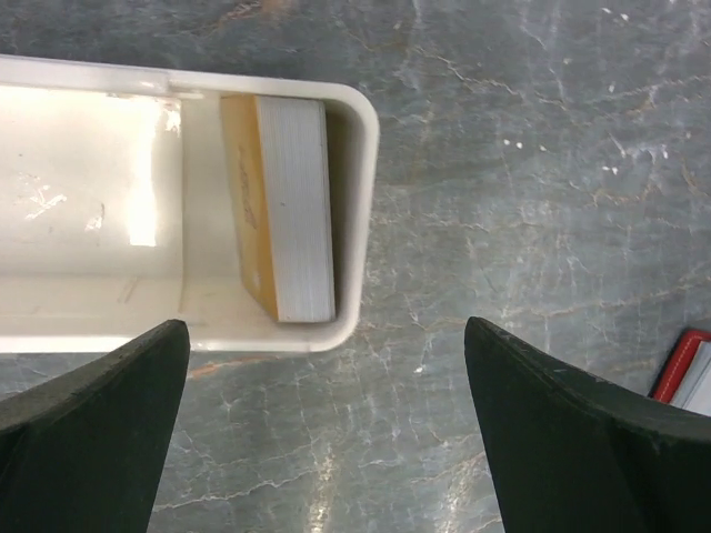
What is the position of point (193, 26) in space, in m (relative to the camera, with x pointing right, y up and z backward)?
(-0.067, 0.100, -0.195)

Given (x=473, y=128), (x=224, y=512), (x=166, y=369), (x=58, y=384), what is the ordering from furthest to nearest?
(x=224, y=512)
(x=473, y=128)
(x=166, y=369)
(x=58, y=384)

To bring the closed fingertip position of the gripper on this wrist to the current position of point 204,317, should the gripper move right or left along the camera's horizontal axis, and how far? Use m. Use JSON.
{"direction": "left", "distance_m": 0.050}

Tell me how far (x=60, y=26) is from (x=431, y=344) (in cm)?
23.0

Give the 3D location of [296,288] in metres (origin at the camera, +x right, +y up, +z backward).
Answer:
(-0.023, -0.008, -0.181)

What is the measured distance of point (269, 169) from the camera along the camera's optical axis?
0.16 meters

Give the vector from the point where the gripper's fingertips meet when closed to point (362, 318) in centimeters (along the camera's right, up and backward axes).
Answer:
(1.3, -0.8, -10.8)

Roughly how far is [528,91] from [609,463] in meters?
0.21

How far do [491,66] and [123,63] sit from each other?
6.50 inches

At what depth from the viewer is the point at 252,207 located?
18.7 centimetres

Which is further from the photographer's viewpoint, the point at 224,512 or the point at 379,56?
the point at 224,512

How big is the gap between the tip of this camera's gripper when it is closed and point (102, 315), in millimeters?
94

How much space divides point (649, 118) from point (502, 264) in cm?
10.8

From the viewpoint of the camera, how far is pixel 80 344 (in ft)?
0.53

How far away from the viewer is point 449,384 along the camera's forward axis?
285 mm

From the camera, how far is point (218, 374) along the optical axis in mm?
247

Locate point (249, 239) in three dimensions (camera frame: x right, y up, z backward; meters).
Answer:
(-0.045, 0.012, -0.203)

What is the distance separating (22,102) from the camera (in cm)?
18.5

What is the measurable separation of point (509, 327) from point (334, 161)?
156 millimetres

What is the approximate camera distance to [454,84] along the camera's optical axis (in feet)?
0.75

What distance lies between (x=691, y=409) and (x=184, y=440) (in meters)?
0.32

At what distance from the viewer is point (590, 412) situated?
3.15 inches

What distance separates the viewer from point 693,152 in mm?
274

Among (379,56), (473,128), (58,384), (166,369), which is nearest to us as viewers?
(58,384)

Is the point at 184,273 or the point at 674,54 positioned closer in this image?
the point at 184,273

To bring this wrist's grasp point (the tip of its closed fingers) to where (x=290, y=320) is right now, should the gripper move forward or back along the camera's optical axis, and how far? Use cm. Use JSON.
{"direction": "forward", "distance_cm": 3.7}

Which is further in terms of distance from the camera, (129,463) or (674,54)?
(674,54)
